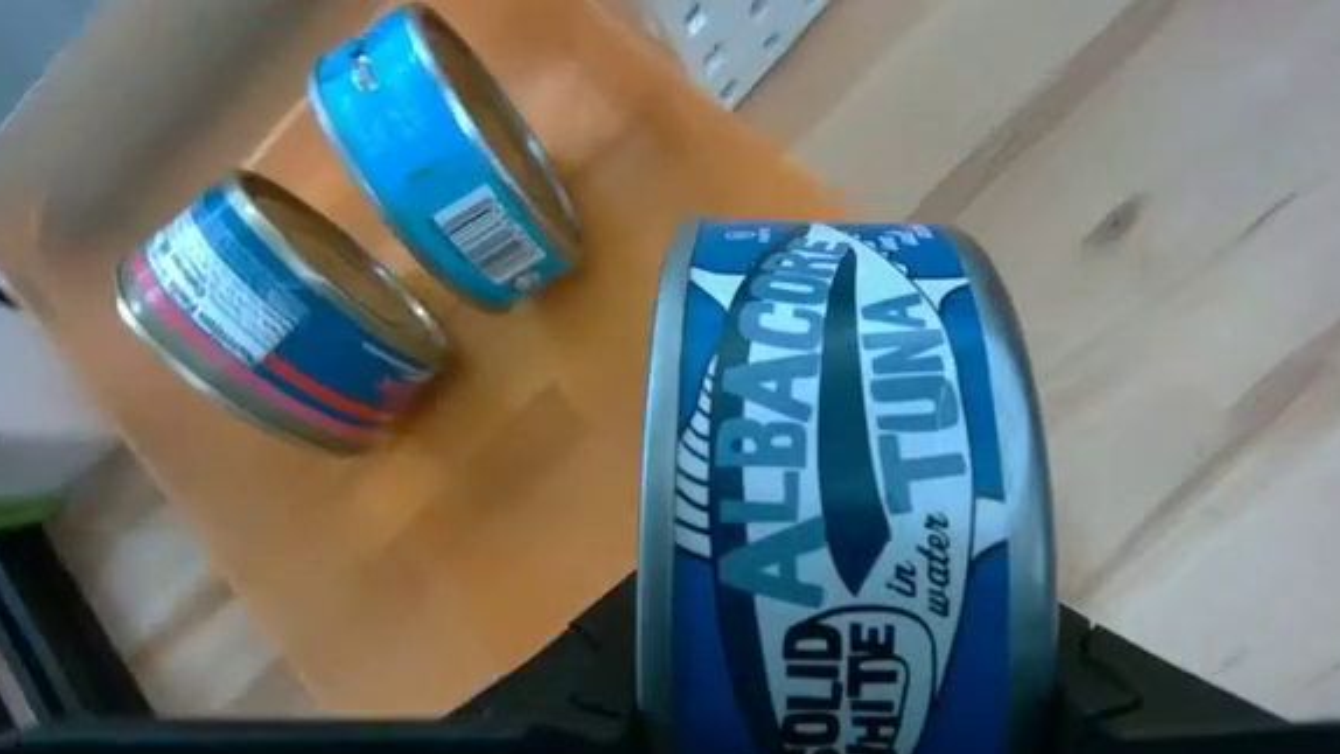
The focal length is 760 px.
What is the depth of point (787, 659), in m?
0.06
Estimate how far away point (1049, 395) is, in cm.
22.7
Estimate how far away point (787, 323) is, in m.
0.07
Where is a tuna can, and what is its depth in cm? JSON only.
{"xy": [843, 631], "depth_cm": 6.2}
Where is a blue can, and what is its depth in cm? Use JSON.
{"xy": [419, 117], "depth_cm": 18.5}
